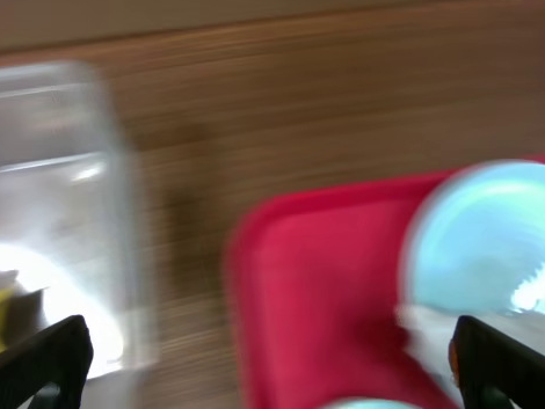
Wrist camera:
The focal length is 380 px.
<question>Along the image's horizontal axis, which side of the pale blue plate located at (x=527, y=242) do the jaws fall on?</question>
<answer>Left</answer>
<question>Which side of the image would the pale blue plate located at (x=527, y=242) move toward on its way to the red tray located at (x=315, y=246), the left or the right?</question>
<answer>Left</answer>
